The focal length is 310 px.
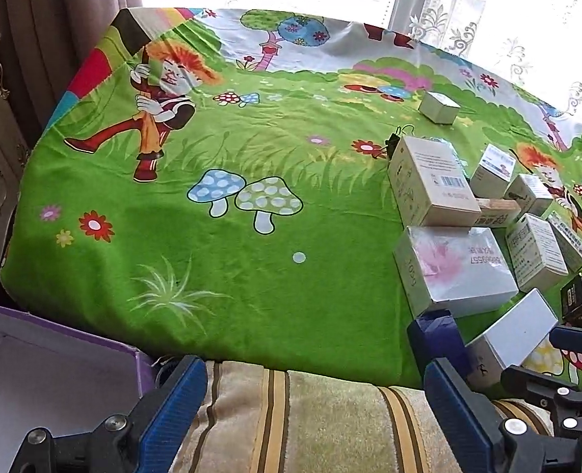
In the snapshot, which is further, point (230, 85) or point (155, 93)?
point (230, 85)

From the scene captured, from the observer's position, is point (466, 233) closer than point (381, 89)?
Yes

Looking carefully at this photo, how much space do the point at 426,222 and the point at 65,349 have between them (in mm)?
327

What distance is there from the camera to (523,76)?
19.93 inches

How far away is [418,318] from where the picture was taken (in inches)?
7.69

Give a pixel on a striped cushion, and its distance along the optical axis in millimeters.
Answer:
(320,471), 106 millimeters

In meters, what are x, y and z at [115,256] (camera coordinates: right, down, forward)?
(-0.141, 0.012, 0.224)

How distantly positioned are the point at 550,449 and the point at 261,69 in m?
0.548

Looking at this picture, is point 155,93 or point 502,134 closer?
point 155,93

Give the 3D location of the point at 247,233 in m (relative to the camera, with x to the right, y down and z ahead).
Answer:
(-0.035, -0.002, 0.250)

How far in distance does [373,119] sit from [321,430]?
37.3 cm

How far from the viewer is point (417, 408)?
14.2cm

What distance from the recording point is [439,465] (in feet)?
0.346

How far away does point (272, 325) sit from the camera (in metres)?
0.206

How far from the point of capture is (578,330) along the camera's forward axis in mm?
147

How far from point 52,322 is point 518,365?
337 millimetres

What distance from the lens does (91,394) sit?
20.4cm

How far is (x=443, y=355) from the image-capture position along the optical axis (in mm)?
175
